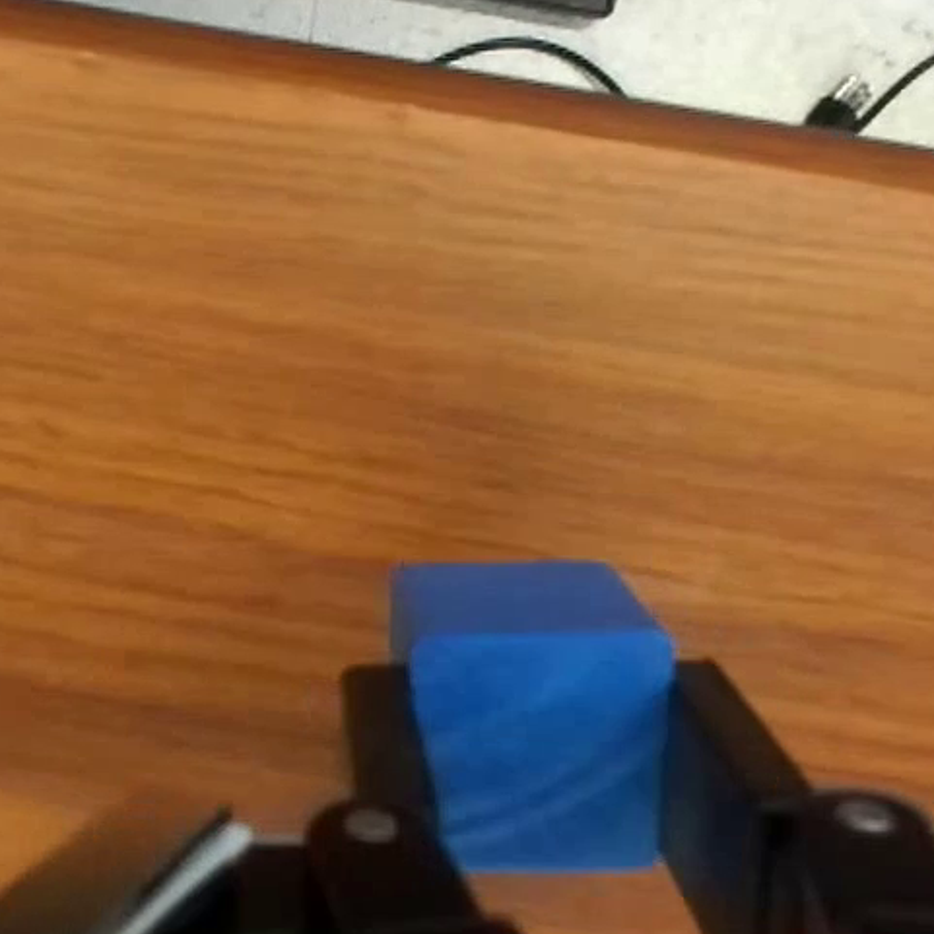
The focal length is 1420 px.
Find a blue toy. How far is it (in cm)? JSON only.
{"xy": [536, 738], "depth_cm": 17.1}
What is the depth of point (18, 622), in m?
0.219
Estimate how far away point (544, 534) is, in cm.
21.7
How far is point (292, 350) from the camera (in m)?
0.210
